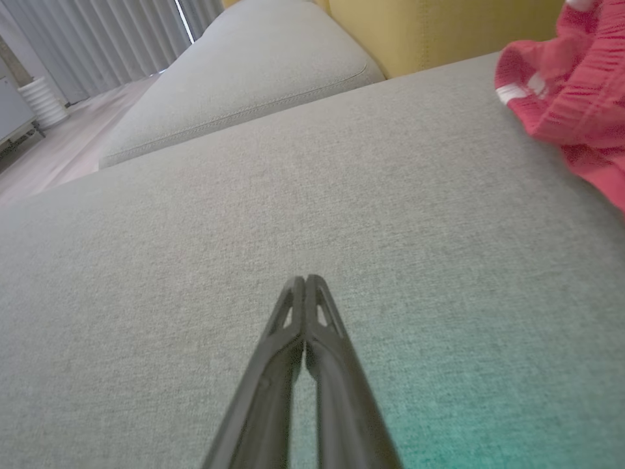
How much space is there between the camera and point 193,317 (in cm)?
15.5

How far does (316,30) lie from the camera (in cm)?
76.1

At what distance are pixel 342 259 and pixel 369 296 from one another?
0.084ft

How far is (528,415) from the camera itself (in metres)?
0.099

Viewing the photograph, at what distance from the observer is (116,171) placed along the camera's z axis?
0.353m

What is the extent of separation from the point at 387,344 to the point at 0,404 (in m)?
0.197

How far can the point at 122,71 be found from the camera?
3284 mm

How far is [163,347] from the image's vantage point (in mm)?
147

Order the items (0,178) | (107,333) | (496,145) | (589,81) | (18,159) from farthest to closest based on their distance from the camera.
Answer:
(18,159), (0,178), (496,145), (107,333), (589,81)

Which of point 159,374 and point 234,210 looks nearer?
point 159,374

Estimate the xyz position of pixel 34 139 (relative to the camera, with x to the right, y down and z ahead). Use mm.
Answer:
(-2352, -807, 2633)

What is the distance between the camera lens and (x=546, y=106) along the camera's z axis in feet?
0.581

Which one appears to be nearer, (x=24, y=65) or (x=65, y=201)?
(x=65, y=201)

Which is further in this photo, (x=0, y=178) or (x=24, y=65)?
(x=24, y=65)

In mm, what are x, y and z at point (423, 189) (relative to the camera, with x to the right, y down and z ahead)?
(61, -25, 182)

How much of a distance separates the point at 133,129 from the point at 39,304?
48.1 centimetres

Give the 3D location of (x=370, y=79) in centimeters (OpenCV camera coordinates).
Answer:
(9.5, -25.3, 55.0)

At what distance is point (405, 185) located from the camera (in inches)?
7.39

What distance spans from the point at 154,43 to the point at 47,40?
101.7 cm

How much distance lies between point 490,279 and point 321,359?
0.096 meters

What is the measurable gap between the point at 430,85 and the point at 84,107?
3.724 meters

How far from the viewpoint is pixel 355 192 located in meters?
0.194

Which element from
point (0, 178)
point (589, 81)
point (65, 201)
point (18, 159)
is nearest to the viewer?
point (589, 81)
